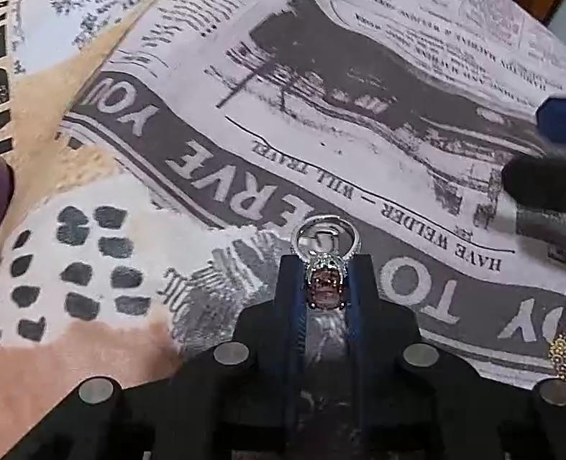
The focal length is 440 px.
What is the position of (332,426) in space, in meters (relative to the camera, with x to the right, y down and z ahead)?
(0.012, 0.053, 0.109)

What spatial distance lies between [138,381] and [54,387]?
0.03 metres

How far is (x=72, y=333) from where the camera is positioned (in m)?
0.12

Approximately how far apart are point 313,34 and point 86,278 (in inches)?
6.26

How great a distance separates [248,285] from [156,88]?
0.09m

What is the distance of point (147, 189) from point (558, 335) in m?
0.14

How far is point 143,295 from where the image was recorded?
0.13m

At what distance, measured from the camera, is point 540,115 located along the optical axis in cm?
13.0

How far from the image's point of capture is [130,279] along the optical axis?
130 millimetres

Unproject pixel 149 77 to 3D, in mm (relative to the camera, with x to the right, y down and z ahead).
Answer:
(-54, -58, 161)

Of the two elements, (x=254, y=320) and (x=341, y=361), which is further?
(x=341, y=361)

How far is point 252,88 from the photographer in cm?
17.6

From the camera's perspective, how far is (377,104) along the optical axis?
179mm

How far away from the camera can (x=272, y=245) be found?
13.9cm

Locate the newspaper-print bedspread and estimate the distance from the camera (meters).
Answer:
(400, 70), 0.203 meters

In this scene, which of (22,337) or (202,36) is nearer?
(22,337)

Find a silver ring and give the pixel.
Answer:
[326,244]

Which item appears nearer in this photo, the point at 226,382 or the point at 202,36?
the point at 226,382

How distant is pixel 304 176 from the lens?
0.500 ft
